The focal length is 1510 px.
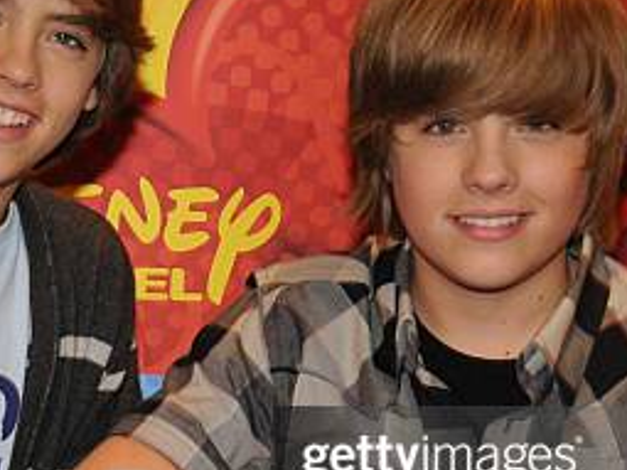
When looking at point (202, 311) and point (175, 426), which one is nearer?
point (175, 426)

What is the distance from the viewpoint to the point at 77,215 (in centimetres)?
215

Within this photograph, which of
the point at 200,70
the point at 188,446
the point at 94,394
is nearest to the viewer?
the point at 188,446

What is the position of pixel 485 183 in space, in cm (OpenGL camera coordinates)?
(19, 6, -169)

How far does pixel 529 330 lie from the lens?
181 centimetres

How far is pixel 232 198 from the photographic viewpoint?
8.88 feet

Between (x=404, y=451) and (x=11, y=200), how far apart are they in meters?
0.71

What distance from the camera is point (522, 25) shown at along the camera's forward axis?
1.73m

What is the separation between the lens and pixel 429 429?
1.74 metres

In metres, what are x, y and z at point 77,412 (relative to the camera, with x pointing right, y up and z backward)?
(-0.32, -0.24, -2.02)

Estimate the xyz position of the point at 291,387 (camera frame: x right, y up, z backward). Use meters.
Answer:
(-0.03, -0.18, -1.75)

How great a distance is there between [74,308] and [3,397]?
0.16 m

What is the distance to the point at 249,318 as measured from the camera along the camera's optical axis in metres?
1.78

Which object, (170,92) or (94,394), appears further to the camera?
(170,92)

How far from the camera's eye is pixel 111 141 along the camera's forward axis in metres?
2.69

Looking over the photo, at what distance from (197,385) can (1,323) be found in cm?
40

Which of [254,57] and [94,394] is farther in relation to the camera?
[254,57]

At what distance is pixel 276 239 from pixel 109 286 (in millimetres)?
674

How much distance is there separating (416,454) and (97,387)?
0.51m

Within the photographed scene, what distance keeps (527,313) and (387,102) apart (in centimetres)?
30

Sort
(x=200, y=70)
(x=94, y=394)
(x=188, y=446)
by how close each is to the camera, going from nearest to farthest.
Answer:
(x=188, y=446), (x=94, y=394), (x=200, y=70)

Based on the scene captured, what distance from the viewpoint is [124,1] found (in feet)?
6.52

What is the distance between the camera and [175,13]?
2682 millimetres
